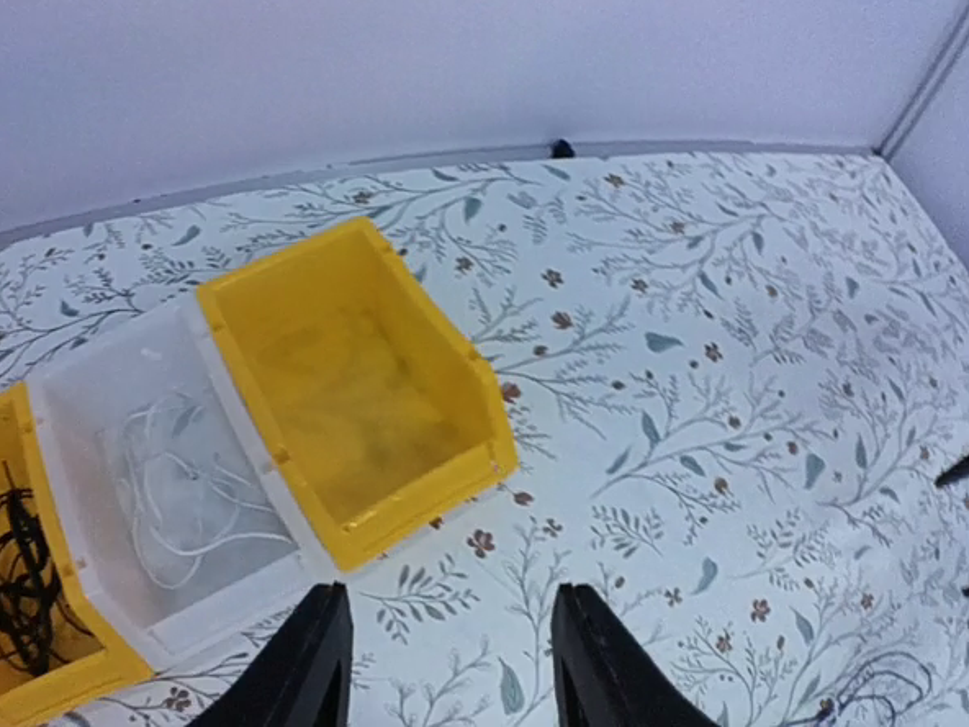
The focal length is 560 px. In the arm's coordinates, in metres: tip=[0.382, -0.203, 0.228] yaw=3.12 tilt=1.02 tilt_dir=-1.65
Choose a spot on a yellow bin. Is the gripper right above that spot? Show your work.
Yellow bin: pixel (374, 400)
Where the gripper would land: (412, 633)
Gap right in the picture ~ -0.029 m
Gap up in the picture ~ 0.147 m
Picture right, in the arm's axes = (cos(yaw), sin(yaw)) = (cos(3.12), sin(3.12)) = (-1.000, 0.022)
Picture up, in the arm's axes = (-sin(yaw), cos(yaw)) = (-0.022, -1.000)
Move = gap right * picture right + gap up * picture up = -0.029 * (-1.000, 0.022) + 0.147 * (-0.022, -1.000) = (0.026, -0.148) m
Target = tip + move = (0.382, -0.203) + (0.026, -0.148) = (0.408, -0.351) m
Distance to move = sqrt(0.026**2 + (-0.148)**2) = 0.150 m
Lined up (within 0.02 m)? 0.150 >= 0.02, so no
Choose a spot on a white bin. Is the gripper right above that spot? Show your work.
White bin: pixel (157, 460)
Where the gripper would land: (412, 633)
Gap right in the picture ~ -0.170 m
Gap up in the picture ~ 0.093 m
Picture right, in the arm's axes = (cos(yaw), sin(yaw)) = (cos(3.12), sin(3.12)) = (-1.000, 0.022)
Picture up, in the arm's axes = (-sin(yaw), cos(yaw)) = (-0.022, -1.000)
Move = gap right * picture right + gap up * picture up = -0.170 * (-1.000, 0.022) + 0.093 * (-0.022, -1.000) = (0.168, -0.097) m
Target = tip + move = (0.382, -0.203) + (0.168, -0.097) = (0.550, -0.300) m
Distance to move = sqrt(0.168**2 + (-0.097)**2) = 0.194 m
Lined up (within 0.02 m)? 0.194 >= 0.02, so no
